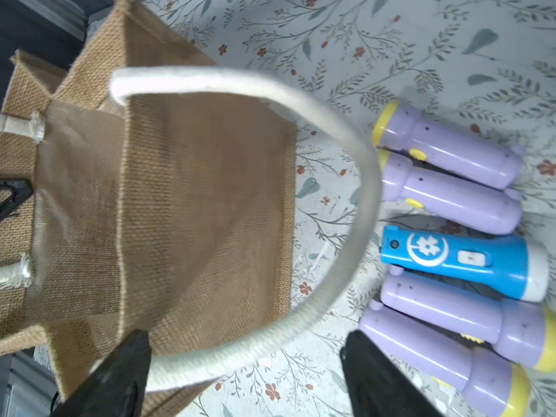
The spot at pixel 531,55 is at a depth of 28.3 cm.
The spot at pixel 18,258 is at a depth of 20.9 cm.
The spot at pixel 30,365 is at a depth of 52.3 cm.
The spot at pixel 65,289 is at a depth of 23.6 cm.
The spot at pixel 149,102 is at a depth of 13.9 cm.
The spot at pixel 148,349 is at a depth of 9.0 cm.
